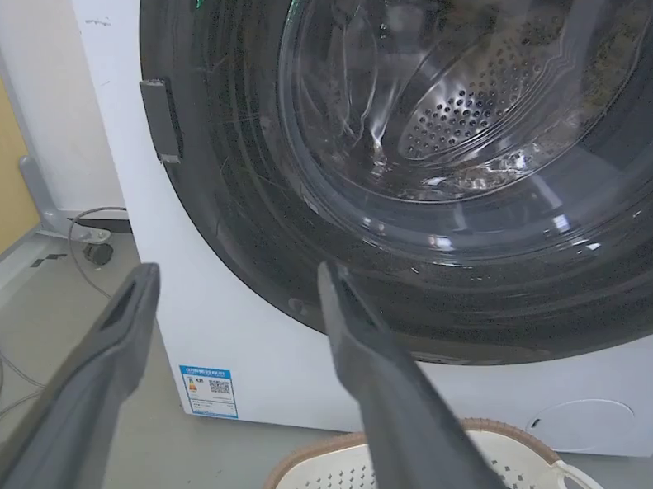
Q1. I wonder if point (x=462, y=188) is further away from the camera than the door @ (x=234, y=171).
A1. yes

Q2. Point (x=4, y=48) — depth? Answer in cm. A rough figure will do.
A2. 74

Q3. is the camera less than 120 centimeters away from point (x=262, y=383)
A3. yes

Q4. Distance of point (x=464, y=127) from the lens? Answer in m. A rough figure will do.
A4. 0.38

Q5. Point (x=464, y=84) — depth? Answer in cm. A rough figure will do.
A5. 36

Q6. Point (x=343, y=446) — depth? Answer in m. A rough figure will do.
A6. 0.41

